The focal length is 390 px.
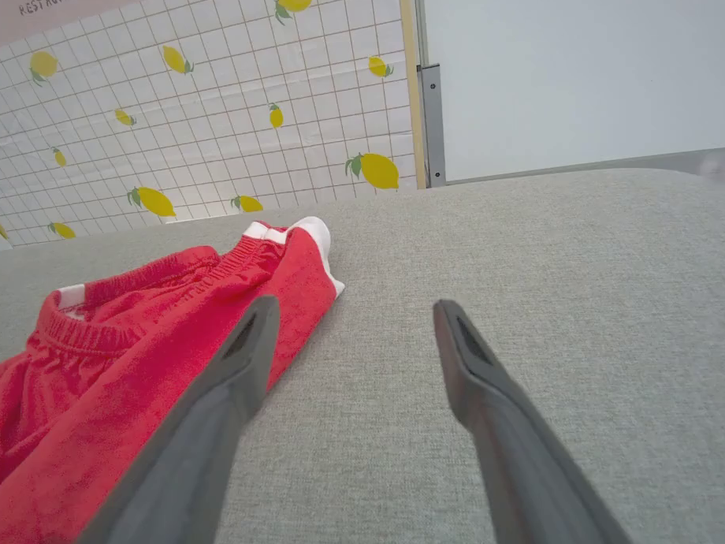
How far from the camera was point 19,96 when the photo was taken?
30.93 inches

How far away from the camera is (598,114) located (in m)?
0.873

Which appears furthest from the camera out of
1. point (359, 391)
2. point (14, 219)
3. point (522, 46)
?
point (14, 219)

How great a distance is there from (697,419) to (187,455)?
202 millimetres

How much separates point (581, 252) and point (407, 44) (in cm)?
56.2

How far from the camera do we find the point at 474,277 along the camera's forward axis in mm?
258

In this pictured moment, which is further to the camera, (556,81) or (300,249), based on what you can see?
(556,81)

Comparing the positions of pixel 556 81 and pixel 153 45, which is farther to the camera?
pixel 556 81

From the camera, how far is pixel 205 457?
6.4cm

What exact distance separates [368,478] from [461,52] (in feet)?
2.908

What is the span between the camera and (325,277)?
23.7cm

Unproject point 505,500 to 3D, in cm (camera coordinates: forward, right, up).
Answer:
(6.4, 2.3, -3.7)

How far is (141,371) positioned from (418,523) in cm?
13.3

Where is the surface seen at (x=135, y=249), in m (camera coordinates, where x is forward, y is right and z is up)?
(0.377, -0.227, 0.022)

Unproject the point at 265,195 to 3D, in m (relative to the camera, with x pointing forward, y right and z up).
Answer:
(0.873, -0.220, 0.174)

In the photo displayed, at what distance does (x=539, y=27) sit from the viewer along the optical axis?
2.591 feet

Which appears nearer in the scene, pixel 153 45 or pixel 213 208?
pixel 153 45

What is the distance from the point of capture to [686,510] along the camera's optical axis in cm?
14.0

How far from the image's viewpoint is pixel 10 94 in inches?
30.90

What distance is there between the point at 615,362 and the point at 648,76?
2.967 ft

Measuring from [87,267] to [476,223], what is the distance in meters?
0.361

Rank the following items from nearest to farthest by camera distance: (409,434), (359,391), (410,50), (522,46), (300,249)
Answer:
(409,434) < (359,391) < (300,249) < (410,50) < (522,46)

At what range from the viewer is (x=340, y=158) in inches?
31.67
